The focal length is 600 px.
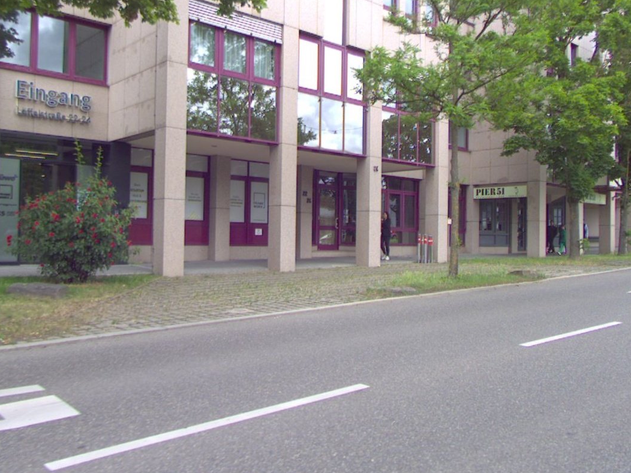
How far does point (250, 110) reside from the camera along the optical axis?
629 inches

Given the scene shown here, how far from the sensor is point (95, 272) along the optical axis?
43.9 ft

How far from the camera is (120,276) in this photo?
12740mm

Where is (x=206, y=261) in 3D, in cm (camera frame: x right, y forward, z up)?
(-336, 1794, -74)

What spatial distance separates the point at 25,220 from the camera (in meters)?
11.7

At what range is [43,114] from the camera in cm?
1498

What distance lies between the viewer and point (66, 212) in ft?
36.0

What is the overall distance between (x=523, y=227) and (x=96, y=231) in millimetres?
27451

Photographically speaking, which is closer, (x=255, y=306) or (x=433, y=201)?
(x=255, y=306)

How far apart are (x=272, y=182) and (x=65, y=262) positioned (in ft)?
23.2

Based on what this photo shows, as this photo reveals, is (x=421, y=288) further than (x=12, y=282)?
Yes

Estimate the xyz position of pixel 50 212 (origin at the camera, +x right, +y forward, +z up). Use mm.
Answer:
(-5160, 11036, 444)

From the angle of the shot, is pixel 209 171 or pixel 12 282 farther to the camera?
pixel 209 171

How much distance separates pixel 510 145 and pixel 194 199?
12859 mm

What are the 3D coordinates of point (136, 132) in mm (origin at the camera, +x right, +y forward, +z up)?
(-4678, 15045, 2620)

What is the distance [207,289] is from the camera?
1197 cm

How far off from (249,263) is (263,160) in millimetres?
4481

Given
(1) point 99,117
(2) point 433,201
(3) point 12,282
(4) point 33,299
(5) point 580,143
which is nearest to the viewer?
(4) point 33,299

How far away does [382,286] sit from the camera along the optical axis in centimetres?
1227

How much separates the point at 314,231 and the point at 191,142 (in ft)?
24.7

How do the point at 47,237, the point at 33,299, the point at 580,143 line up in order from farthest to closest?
the point at 580,143, the point at 47,237, the point at 33,299

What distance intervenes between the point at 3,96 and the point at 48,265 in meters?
5.71

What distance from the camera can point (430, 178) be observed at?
2218 centimetres
